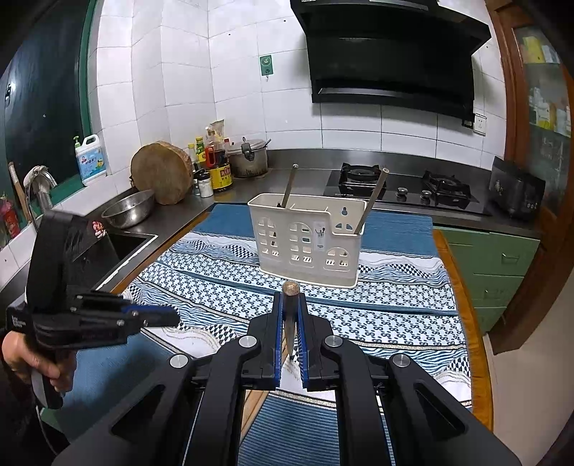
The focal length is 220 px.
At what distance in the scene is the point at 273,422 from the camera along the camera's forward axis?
0.200 meters

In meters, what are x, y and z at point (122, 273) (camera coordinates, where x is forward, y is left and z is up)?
(0.499, 0.463, -0.084)

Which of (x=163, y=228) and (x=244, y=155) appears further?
(x=244, y=155)

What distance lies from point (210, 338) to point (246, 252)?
0.237m

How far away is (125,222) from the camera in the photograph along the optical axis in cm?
74.3

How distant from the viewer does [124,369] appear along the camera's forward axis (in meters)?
0.249

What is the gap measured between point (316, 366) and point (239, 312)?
30.8 cm

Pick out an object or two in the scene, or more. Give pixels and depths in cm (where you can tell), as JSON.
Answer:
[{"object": "sink", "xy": [121, 247], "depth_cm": 66.8}, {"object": "pot", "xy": [249, 157], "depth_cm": 97.6}, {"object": "round chopping block", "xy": [161, 172], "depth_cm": 83.9}, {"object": "gas hob", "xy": [405, 186]}, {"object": "dark chopstick", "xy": [290, 308], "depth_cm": 11.3}, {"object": "white slotted utensil caddy", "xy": [308, 240], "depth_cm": 35.4}]

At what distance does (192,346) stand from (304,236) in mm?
254

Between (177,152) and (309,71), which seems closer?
(177,152)

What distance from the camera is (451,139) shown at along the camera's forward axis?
86.7cm

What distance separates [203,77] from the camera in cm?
97.1

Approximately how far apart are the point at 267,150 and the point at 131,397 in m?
1.322

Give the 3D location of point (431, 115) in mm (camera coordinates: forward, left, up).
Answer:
(844, -776, 687)

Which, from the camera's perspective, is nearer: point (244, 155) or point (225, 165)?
point (225, 165)

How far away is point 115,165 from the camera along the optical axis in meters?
0.825

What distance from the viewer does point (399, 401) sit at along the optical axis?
0.163 feet

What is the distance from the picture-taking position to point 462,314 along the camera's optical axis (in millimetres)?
283
